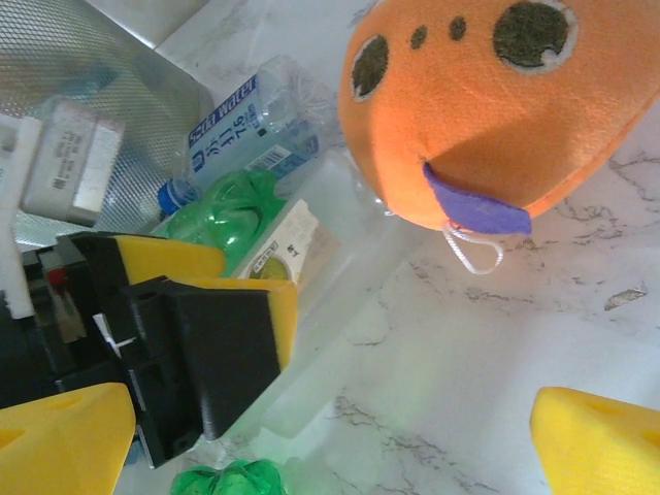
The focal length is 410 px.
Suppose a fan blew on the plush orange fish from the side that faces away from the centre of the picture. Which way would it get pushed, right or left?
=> left
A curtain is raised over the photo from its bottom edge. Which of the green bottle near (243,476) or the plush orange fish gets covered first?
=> the green bottle
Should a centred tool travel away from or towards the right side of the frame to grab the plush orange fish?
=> towards
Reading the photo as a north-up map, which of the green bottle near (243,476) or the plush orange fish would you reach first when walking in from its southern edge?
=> the green bottle
